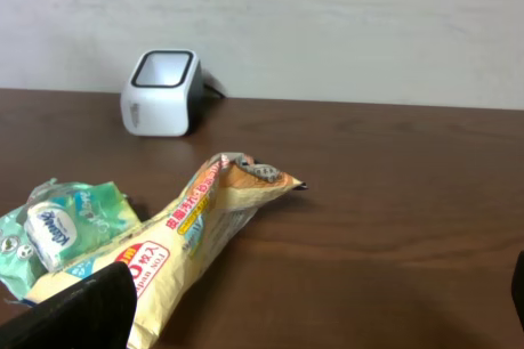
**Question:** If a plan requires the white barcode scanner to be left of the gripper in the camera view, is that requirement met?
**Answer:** Yes

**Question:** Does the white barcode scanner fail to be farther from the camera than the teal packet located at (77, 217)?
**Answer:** No

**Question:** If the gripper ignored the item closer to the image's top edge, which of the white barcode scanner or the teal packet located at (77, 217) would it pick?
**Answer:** The teal packet

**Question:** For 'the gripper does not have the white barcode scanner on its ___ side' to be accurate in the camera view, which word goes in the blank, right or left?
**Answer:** Right

